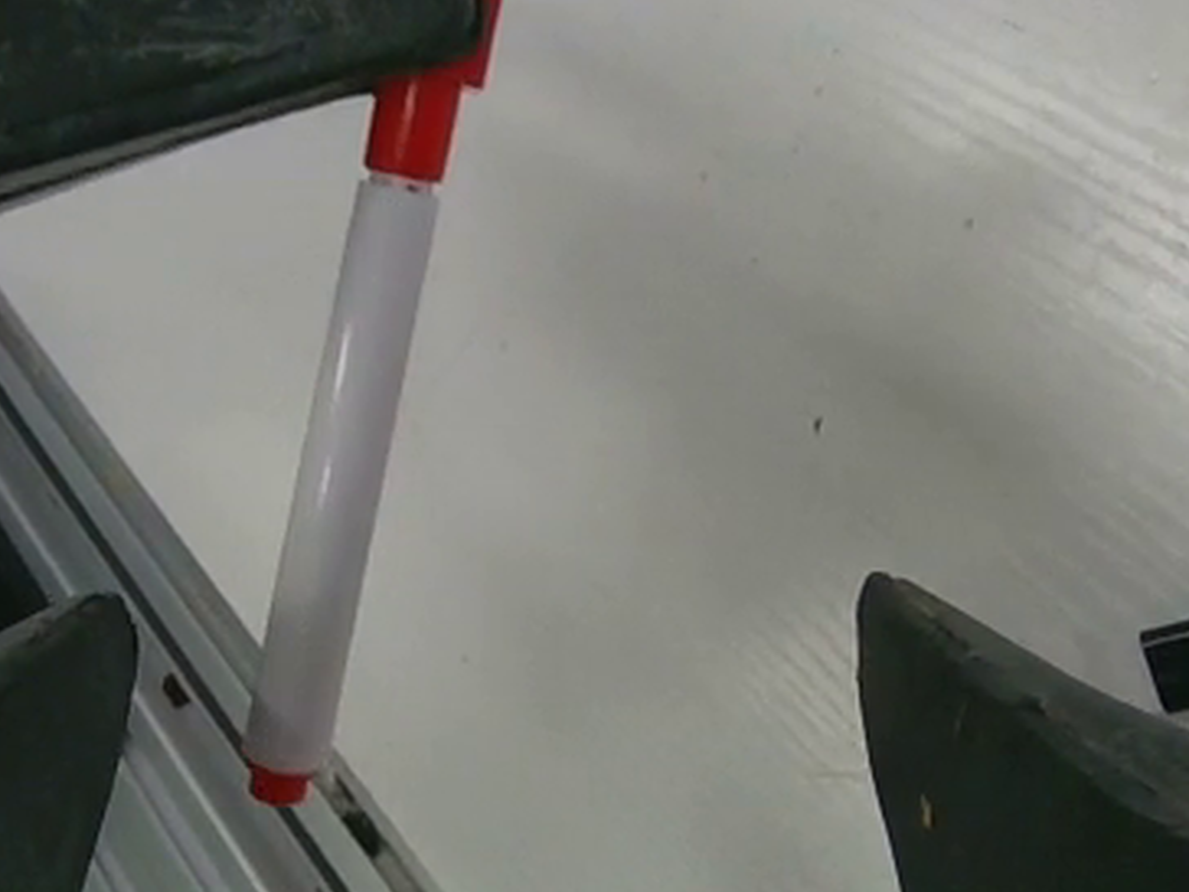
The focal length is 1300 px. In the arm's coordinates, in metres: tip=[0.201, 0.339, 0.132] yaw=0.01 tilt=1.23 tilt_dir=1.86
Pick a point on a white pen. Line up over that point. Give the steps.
White pen: pixel (341, 426)
Spot straight below the gripper: (877, 672)
Error right in the image ≈ -0.002 m
Error up in the image ≈ 0.018 m
Image right, in the arm's axes = (cos(yaw), sin(yaw)) = (cos(0.01), sin(0.01)) = (1.000, 0.010)
Image up, in the arm's axes = (-sin(yaw), cos(yaw)) = (-0.010, 1.000)
Move = error right * image right + error up * image up = -0.002 * (1.000, 0.010) + 0.018 * (-0.010, 1.000) = (-0.002, 0.018) m
Goal = tip + move = (0.201, 0.339) + (-0.002, 0.018) = (0.199, 0.357) m
Distance to move = sqrt((-0.002)^2 + 0.018^2) = 0.018 m
Lined up already (within 0.02 m)? 0.018 < 0.02, so yes
